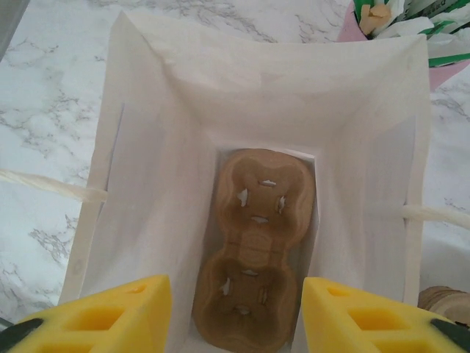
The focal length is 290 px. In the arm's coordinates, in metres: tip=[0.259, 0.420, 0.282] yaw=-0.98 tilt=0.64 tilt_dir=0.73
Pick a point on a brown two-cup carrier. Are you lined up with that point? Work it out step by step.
Brown two-cup carrier: pixel (257, 250)
Spot straight below the gripper: (259, 249)
Gap right in the image: about -0.002 m
Gap up in the image: about -0.001 m
Image right, in the arm's axes = (cos(yaw), sin(yaw)) = (cos(-0.98), sin(-0.98)) = (0.557, -0.830)
Image up, in the arm's axes = (-sin(yaw), cos(yaw)) = (0.830, 0.557)
Move = gap right * image right + gap up * image up = -0.002 * (0.557, -0.830) + (-0.001) * (0.830, 0.557) = (-0.002, 0.001) m
New position = tip + move = (0.259, 0.420) + (-0.002, 0.001) = (0.257, 0.421) m
Distance to move = sqrt((-0.002)^2 + 0.001^2) = 0.002 m
Lined up (within 0.02 m)? 0.002 < 0.02, so yes
